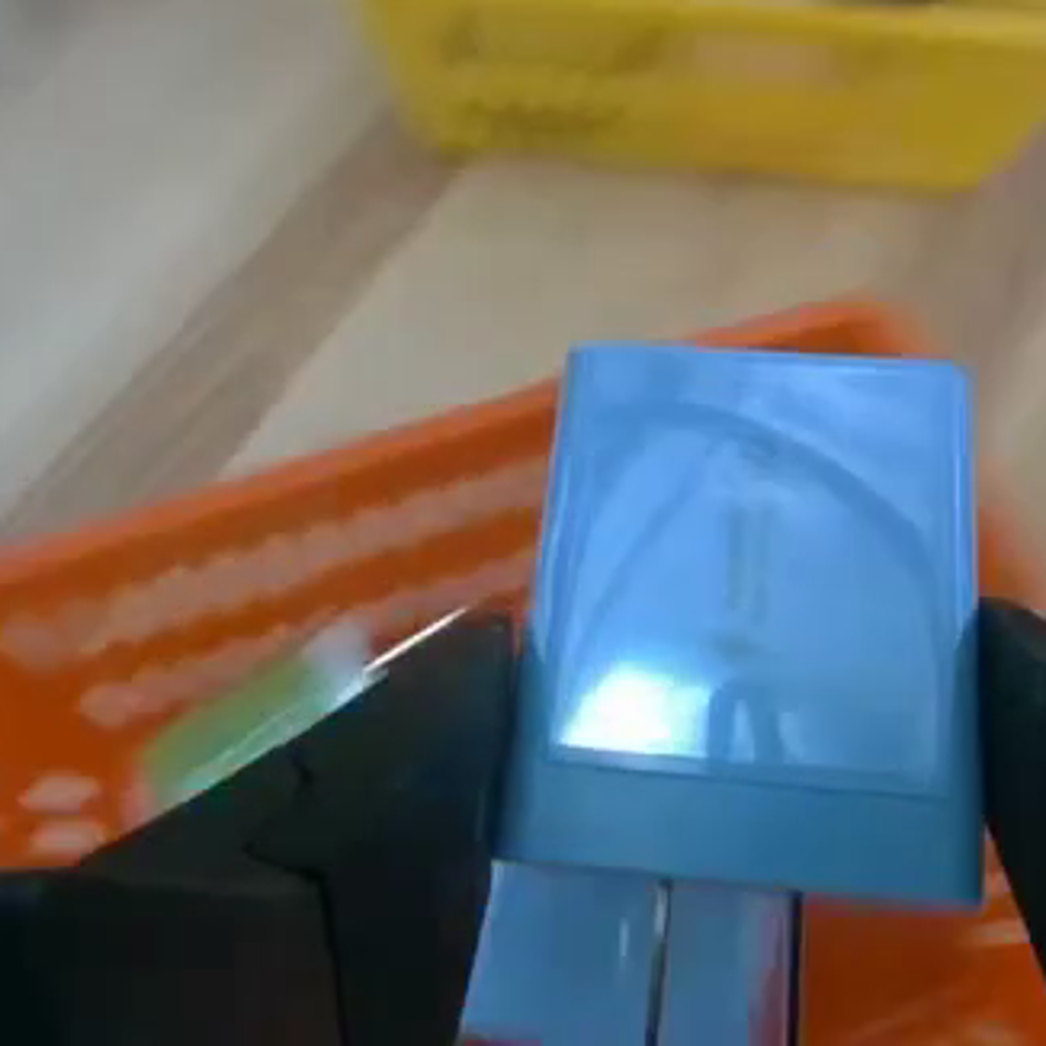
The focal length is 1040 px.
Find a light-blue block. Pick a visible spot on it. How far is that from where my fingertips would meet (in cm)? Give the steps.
Where the fingertips would meet: at (748, 660), depth: about 11.0 cm
Light-blue block: at (749, 604), depth: about 10.0 cm
Forward = object depth - fingertip depth = 10.0 - 11.0 = -1.0 cm
Right of the fingertips: about -0.1 cm
Down from the fingertips: about -0.7 cm
Distance = sqrt(forward^2 + right^2 + down^2) = sqrt((-1.0)^2 + (-0.1)^2 + (-0.7)^2) = 1.2 cm
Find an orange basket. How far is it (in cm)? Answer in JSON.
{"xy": [36, 662], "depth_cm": 14.4}
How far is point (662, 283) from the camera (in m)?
0.224
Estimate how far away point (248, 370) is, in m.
0.209
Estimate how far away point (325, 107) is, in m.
0.239
